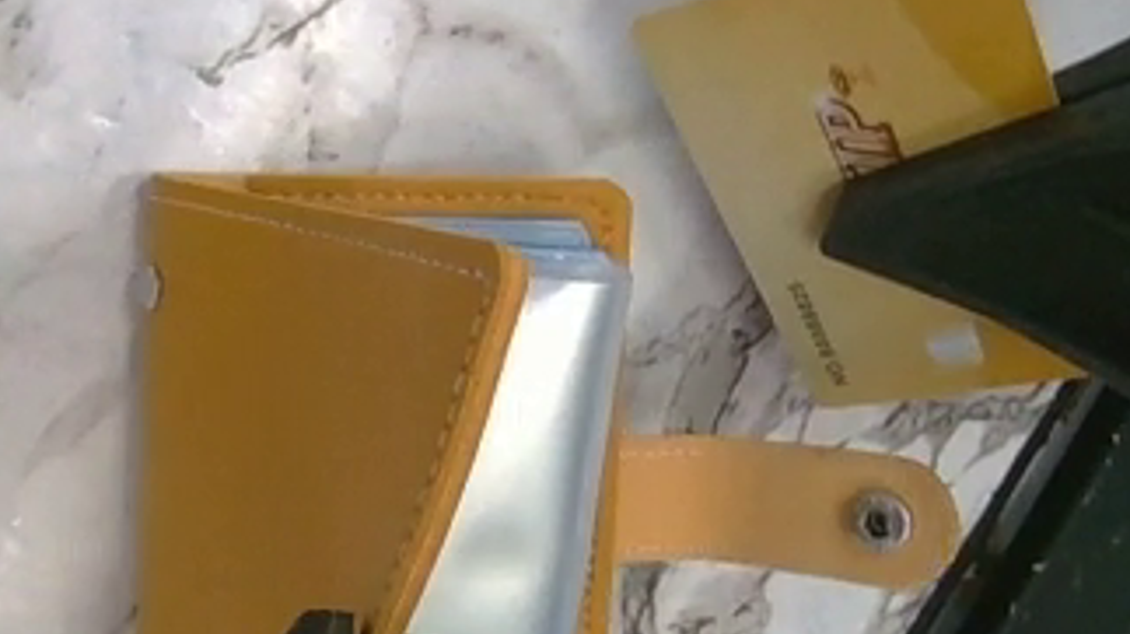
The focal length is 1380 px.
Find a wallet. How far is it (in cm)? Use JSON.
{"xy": [383, 352], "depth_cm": 15.4}
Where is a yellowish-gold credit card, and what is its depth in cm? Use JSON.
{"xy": [841, 64], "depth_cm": 19.6}
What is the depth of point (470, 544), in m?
0.201
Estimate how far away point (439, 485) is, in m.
0.142
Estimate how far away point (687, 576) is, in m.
0.269
